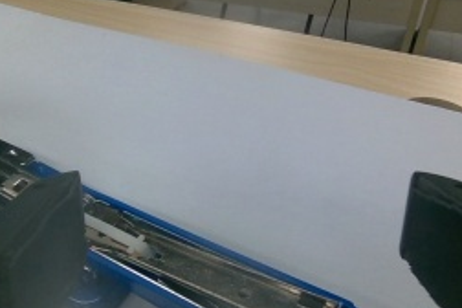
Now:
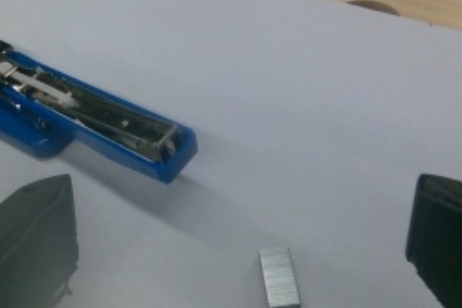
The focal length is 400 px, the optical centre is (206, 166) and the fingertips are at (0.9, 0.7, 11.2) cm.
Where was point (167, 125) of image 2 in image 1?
[320, 300]
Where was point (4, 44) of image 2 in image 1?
[23, 153]
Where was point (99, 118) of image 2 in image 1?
[198, 280]
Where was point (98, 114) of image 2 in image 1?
[194, 273]
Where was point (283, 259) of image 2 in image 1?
out of view
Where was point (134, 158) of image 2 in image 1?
out of view
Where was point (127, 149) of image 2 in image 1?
out of view
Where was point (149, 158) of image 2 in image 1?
out of view
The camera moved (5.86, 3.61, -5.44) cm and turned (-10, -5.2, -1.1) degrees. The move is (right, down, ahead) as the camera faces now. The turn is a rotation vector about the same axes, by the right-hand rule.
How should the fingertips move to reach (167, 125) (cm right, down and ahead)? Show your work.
Match in image 1: (320, 300)
Lens distortion: small
With the camera's turn undone = (320, 300) rotated by (10, 5.2, 1.1) degrees = (353, 231)
Disparity in x = 353 - 167 = 186 px
Pixels from centre = 353 - 206 = 147 px
Depth = (focal length · move right - pixels from centre · move ahead) / disparity = (400 · 5.86 - 147 · (-5.44)) / 186 = (2344 - (-799.68)) / 186 = 3143.68 / 186 = 16.9 cm
Right of the camera = (x - centre x) · depth / focal length = (167 - 206) · 16.9 / 400 = -1.6 cm
Down from the camera = (y - centre y) · depth / focal length = (125 - 166) · 16.9 / 400 = -1.7 cm
Offset = (right, down, depth) - fingertips = (-1.6, -1.7, 16.9) - (0.9, 0.7, 11.2) = (-2.5, -2.4, 5.7) cm
Between the fingers? no
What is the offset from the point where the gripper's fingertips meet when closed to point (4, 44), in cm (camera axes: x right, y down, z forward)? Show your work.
Match in image 1: (23, 153)
Lens distortion: small
With the camera's turn undone = (23, 153) rotated by (10, 5.2, 1.1) degrees = (63, 81)
Disparity in x = 63 - 4 = 59 px
Pixels from centre = 63 - 206 = -143 px
Depth = (focal length · move right - pixels from centre · move ahead) / disparity = (400 · 5.86 - (-143) · (-5.44)) / 59 = (2344 - 777.92) / 59 = 1566.08 / 59 = 26.5 cm
Right of the camera ≈ -13.6 cm
Down from the camera ≈ -8.1 cm
Offset = (right, down, depth) - fingertips = (-13.6, -8.1, 26.5) - (0.9, 0.7, 11.2) = (-14.5, -8.8, 15.3) cm
Between the fingers? no
